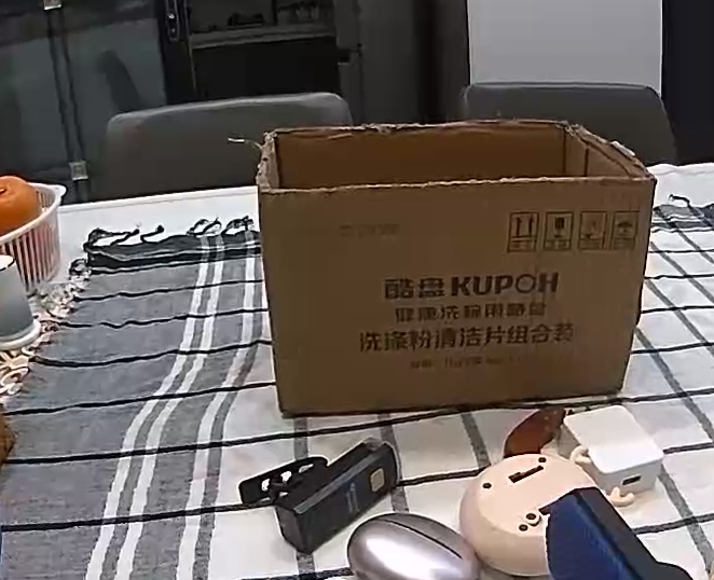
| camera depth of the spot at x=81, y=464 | 0.37m |
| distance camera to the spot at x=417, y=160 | 0.49m |
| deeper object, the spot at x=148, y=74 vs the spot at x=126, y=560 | The spot at x=148, y=74 |
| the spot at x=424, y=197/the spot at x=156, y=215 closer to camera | The spot at x=424, y=197 |
